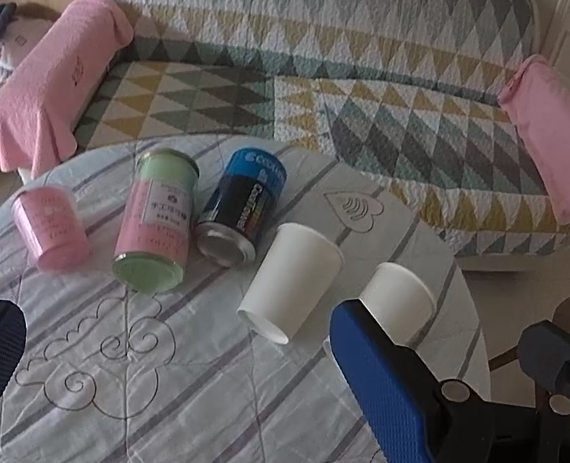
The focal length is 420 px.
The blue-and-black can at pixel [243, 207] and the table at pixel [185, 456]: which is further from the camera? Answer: The blue-and-black can is further.
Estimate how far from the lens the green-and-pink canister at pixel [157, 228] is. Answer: Maybe 35.5 cm.
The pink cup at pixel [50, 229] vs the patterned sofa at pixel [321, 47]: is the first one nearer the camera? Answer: yep
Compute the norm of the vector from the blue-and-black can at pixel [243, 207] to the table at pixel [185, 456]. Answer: About 22.8 cm.
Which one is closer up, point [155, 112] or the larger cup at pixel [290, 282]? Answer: The larger cup at pixel [290, 282] is in front.
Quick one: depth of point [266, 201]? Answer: About 41.3 cm from the camera.
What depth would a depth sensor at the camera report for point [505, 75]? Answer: Somewhere near 135.0 cm.
